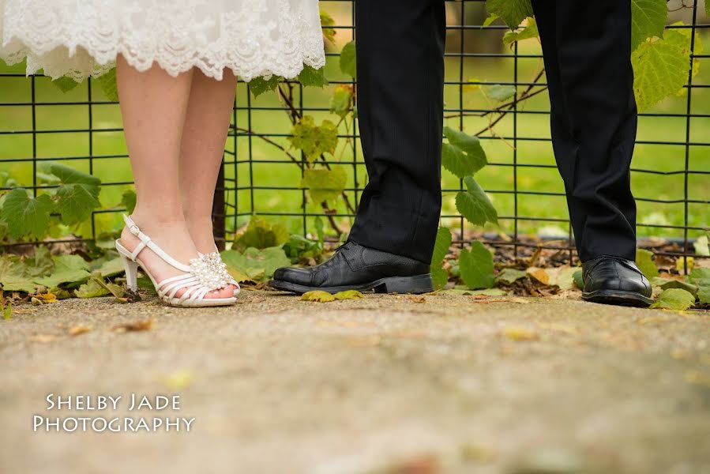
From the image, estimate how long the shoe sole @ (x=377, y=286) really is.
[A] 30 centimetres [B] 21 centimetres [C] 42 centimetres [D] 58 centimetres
A
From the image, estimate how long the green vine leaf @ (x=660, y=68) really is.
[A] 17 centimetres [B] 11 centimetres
A
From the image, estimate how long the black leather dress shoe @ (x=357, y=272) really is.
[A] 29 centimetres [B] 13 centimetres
A
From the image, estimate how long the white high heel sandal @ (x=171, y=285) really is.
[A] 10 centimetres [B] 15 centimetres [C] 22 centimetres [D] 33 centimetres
C
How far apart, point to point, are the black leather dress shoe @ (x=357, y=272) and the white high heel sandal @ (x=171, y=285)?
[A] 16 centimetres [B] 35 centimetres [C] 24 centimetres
B
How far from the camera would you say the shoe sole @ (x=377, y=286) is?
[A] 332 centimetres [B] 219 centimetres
B
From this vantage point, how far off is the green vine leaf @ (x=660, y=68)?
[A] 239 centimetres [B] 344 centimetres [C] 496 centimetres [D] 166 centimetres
A
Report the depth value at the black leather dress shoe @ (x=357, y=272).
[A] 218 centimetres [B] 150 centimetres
A
